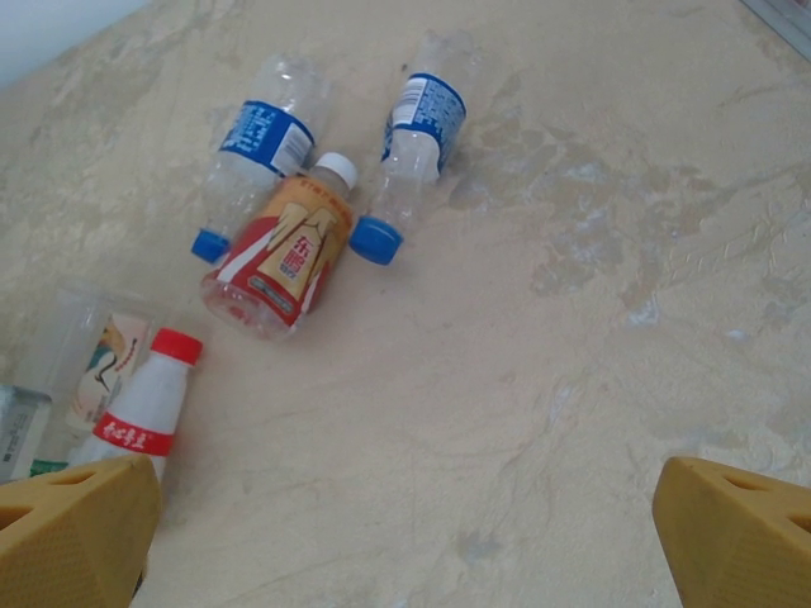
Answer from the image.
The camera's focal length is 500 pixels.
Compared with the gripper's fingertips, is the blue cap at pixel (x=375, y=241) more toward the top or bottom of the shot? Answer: The blue cap at pixel (x=375, y=241) is closer to the top edge than the gripper's fingertips.
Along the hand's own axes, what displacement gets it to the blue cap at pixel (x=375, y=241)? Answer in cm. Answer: In the gripper's own frame, the offset from the fingertips to the blue cap at pixel (x=375, y=241) is 2.0 centimetres left, 3.2 centimetres down and 21.9 centimetres forward.
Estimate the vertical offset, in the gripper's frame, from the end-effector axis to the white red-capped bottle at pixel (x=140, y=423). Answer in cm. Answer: The TCP, moving up or down in the end effector's frame to center on the white red-capped bottle at pixel (x=140, y=423), needs to go 13.1 centimetres down.
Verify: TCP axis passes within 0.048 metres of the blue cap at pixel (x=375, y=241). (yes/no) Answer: Yes.
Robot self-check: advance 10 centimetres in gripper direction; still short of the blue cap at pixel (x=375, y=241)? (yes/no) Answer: Yes.
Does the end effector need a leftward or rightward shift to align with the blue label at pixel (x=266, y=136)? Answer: Pretty sure it's left.
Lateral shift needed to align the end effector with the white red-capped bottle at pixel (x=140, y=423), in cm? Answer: 16.4 centimetres left, more or less.
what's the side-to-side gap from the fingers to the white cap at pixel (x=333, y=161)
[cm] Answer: Roughly 5.1 centimetres left for the white cap at pixel (x=333, y=161).
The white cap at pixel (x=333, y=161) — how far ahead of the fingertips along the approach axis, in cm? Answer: Estimated 28.0 centimetres.
